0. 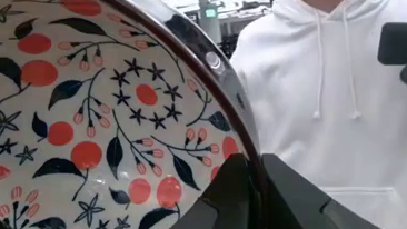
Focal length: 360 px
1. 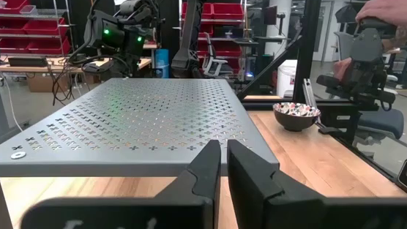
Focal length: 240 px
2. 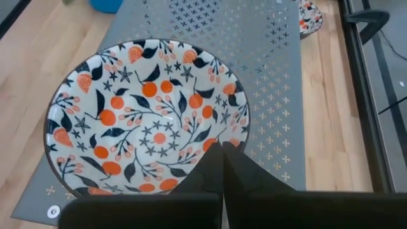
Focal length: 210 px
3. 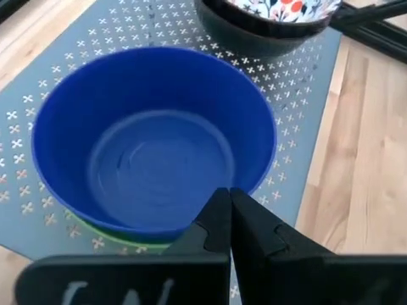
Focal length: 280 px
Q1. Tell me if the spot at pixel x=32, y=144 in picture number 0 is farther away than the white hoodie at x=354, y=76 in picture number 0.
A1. nope

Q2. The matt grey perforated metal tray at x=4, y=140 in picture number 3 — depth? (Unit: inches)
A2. 7.1 inches, roughly.

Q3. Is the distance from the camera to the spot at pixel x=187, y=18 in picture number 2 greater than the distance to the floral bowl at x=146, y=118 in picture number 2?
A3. yep

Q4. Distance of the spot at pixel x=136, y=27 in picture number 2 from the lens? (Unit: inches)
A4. 9.6 inches from the camera.

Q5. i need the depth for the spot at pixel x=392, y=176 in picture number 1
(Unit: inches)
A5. I'd say 16.7 inches.

